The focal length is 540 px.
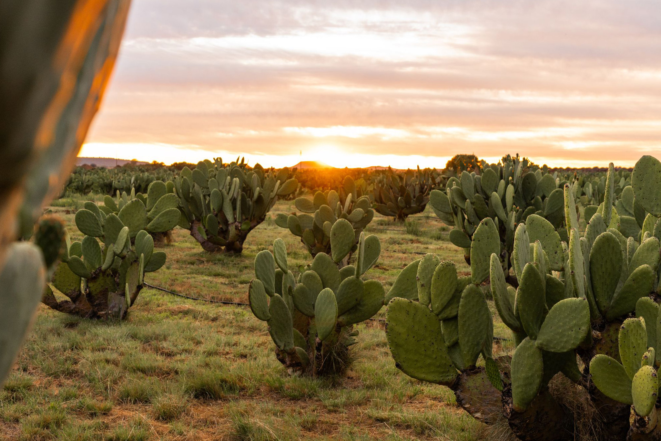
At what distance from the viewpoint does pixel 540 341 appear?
7.97ft

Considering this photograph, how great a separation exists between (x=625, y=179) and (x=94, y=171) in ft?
80.1

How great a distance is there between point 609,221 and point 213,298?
4.28 metres

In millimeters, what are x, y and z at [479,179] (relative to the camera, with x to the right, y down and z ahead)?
(2077, -571, 7574)

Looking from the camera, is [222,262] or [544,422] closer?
[544,422]

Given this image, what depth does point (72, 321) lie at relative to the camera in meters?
5.02

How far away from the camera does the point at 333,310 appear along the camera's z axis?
11.8ft

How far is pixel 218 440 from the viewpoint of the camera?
10.0ft

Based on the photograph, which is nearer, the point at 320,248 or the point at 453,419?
the point at 453,419

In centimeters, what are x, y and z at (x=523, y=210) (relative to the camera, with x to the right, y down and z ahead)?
(264, -14, 743)

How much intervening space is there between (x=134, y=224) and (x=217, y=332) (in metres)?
1.47

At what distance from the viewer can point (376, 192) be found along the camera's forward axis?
15102 mm

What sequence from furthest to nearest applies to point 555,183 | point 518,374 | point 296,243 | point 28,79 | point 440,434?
point 296,243 > point 555,183 > point 440,434 > point 518,374 > point 28,79

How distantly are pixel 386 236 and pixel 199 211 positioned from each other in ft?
14.2

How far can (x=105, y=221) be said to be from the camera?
5266 mm

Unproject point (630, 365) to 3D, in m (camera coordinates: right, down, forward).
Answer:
(1.26, 0.61, 2.29)

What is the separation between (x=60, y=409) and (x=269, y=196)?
611cm

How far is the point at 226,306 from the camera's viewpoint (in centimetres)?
600

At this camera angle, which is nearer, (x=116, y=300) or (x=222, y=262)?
(x=116, y=300)

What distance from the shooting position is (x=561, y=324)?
237 cm

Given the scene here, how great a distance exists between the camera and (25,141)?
0.43 meters

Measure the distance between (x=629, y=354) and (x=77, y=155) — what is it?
2.35 m

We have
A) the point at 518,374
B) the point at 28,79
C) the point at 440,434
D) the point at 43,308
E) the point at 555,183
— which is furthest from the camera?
the point at 555,183
